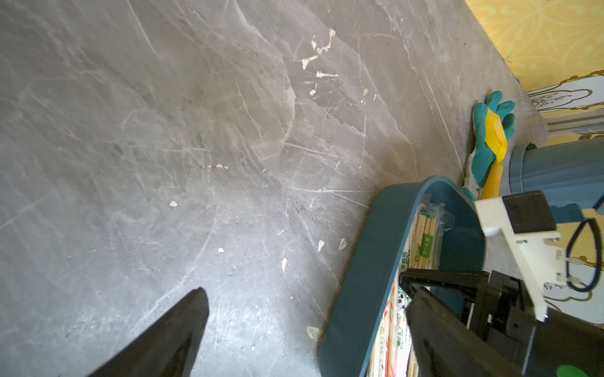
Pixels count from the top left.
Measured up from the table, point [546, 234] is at 13 centimeters.
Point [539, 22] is 5 centimeters above the table.
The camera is 18 centimeters above the table.
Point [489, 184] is 2 centimeters above the table.
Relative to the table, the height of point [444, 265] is 3 centimeters.
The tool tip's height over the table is 10 centimeters.
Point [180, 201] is 0 centimeters above the table.
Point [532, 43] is 3 centimeters above the table.
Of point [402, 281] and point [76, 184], point [76, 184] is lower.
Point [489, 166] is 2 centimeters above the table.
